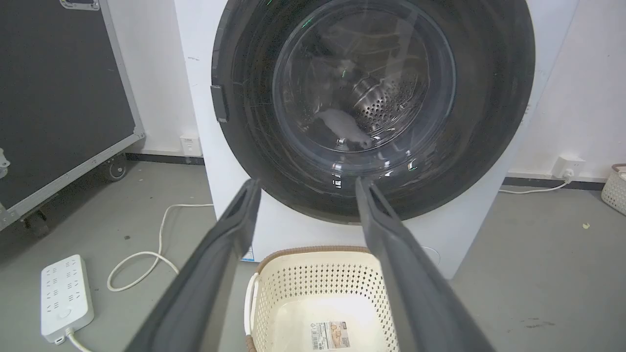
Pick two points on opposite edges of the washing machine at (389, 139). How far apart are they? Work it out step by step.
True size ~ 60.7 cm
Edge pixels: (200, 139), (522, 139)
Apparent size = 522 - 200 = 322 px
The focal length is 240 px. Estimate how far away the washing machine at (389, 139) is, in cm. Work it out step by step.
Depth = focal length * true size / apparent size = 240 * 60.7 / 322 = 45.2 cm
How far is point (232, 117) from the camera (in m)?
0.424
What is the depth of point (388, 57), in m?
0.412
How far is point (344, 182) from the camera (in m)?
0.480
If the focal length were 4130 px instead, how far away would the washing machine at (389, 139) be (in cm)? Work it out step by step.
Depth = focal length * true size / apparent size = 4130 * 60.7 / 322 = 778.5 cm
